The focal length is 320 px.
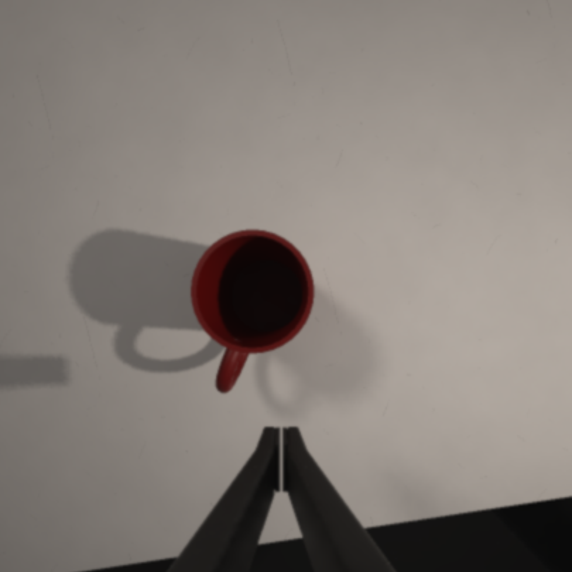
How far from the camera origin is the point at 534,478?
253 millimetres

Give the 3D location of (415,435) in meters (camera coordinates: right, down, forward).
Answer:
(0.107, 0.126, 0.257)

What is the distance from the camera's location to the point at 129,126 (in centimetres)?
27.6

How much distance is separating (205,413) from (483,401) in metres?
0.23

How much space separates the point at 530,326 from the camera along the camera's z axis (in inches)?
10.28

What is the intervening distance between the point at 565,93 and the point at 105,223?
39.3 cm

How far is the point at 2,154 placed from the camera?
0.908 feet

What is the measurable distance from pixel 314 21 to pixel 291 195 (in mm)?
144

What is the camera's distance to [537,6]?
0.908 ft

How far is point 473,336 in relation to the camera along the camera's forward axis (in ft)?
0.86

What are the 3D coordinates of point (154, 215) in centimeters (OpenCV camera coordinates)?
(-11.3, -5.8, 27.1)

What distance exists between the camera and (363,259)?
0.874 feet

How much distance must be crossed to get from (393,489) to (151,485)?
20.6cm

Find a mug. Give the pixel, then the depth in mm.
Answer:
(250,297), 262 mm

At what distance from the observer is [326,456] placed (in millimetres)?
257
